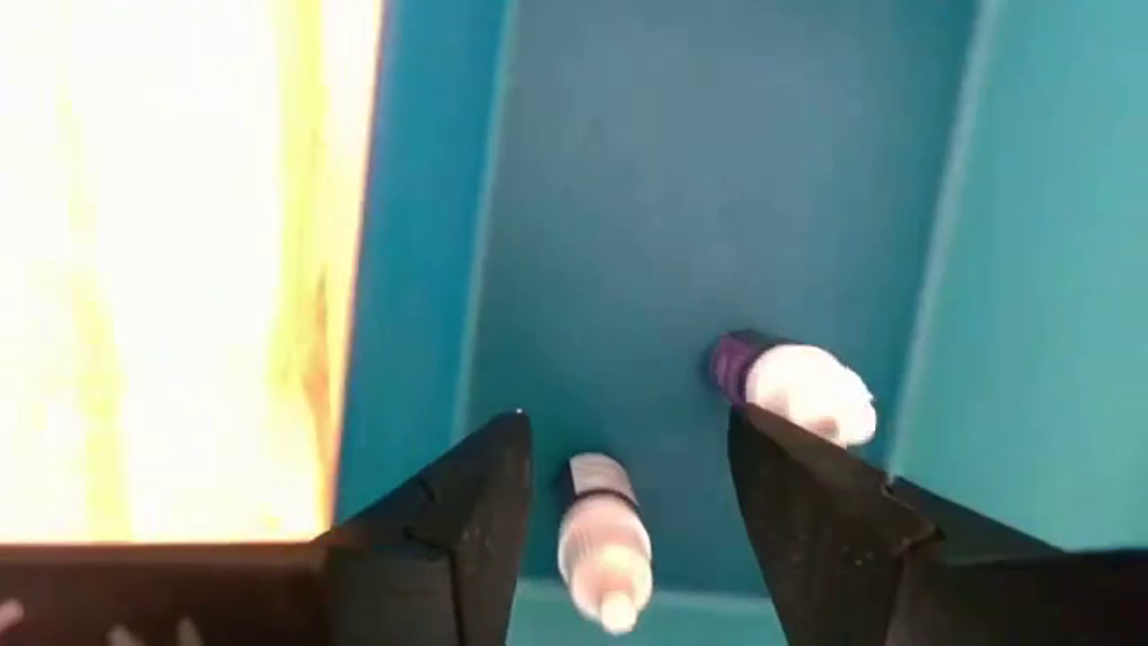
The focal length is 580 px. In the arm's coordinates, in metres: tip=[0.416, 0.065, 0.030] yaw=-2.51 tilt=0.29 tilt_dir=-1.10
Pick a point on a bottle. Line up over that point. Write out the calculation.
Bottle: pixel (603, 539)
Where the gripper would land: (620, 395)
Gap right in the image ≈ -0.007 m
Gap up in the image ≈ -0.020 m
Image right, in the arm's axes = (cos(yaw), sin(yaw)) = (cos(-2.51), sin(-2.51)) = (-0.807, -0.590)
Image up, in the arm's axes = (-sin(yaw), cos(yaw)) = (0.590, -0.807)
Move = gap right * image right + gap up * image up = -0.007 * (-0.807, -0.590) + (-0.020) * (0.590, -0.807) = (-0.006, 0.020) m
Goal = tip + move = (0.416, 0.065) + (-0.006, 0.020) = (0.410, 0.085) m
Distance to move = sqrt((-0.006)^2 + 0.020^2) = 0.021 m
Lined up before the move (within 0.02 m)? 0.021 >= 0.02, so no
